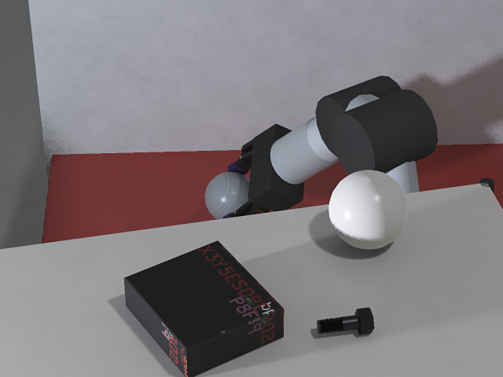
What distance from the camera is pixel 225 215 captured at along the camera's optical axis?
185.6cm

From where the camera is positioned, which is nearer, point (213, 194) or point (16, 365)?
point (16, 365)

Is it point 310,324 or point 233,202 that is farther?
point 233,202

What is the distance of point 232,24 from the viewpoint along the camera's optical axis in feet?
6.74

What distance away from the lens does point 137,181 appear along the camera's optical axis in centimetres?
212.6

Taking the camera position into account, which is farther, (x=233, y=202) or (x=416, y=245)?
(x=233, y=202)

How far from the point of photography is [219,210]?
1.86 metres

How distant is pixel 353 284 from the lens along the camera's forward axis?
3.338ft

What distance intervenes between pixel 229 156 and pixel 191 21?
0.760ft

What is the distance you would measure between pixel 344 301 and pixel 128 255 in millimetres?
160

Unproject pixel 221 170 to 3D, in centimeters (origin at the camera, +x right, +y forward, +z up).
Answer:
(-4.5, 214.7, 2.6)

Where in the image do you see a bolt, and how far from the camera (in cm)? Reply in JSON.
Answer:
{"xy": [349, 323], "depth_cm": 97.0}

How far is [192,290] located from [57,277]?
11.0cm

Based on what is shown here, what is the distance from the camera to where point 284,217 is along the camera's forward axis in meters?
1.08

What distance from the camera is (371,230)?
1.01 m

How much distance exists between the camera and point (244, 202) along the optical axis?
1.86 metres

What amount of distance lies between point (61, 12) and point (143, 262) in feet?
3.47

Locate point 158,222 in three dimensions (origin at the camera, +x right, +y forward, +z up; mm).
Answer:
(-131, 2050, -48)
